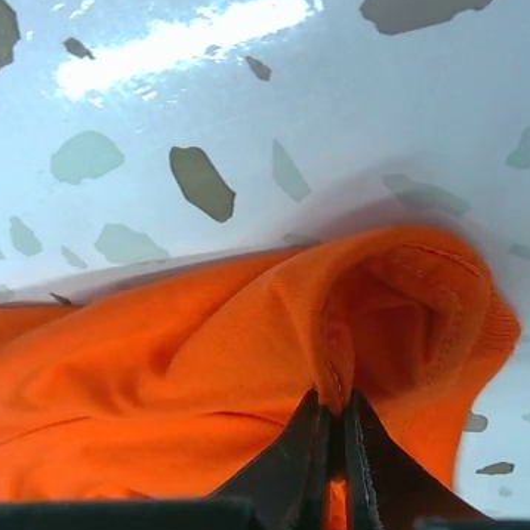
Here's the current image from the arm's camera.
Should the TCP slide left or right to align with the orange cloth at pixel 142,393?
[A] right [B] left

B

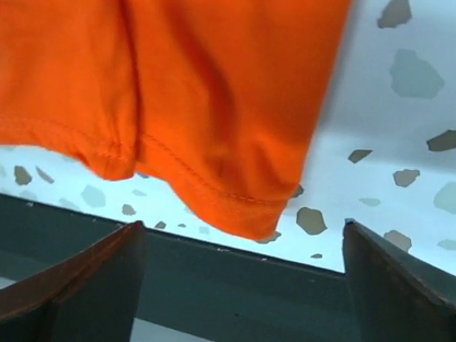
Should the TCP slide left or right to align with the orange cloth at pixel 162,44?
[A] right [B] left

B

